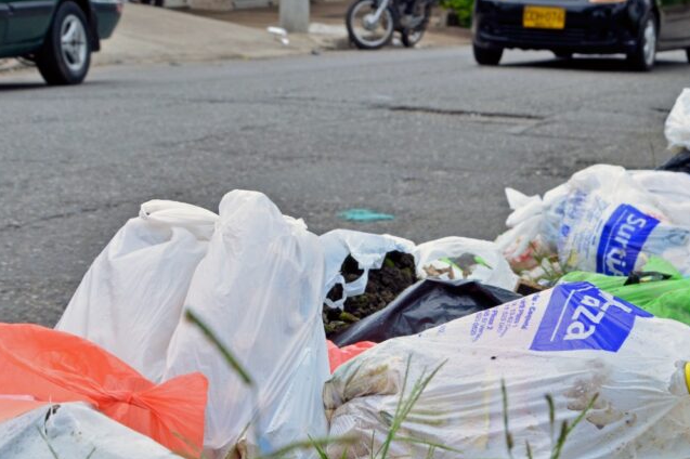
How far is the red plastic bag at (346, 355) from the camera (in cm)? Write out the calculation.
Endpoints: (326, 343), (376, 343)
True size ≈ 9.9 cm
Size in pixels = 376 - 326 = 50 px
Focal length ≈ 1530 px
Distance = focal length * true size / size in pixels = 1530 * 9.9 / 50 = 302.9 cm
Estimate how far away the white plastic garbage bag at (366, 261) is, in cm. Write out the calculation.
Endpoints: (324, 265), (414, 265)
True size ≈ 22.5 cm
Size in pixels = 414 - 324 = 90 px
Distance = focal length * true size / size in pixels = 1530 * 22.5 / 90 = 382.5 cm
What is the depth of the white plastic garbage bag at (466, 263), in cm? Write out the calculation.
Endpoints: (415, 262), (518, 276)
True size ≈ 27.7 cm
Size in pixels = sqrt((518 - 415)^2 + (276 - 262)^2) = 104 px
Distance = focal length * true size / size in pixels = 1530 * 27.7 / 104 = 407.5 cm
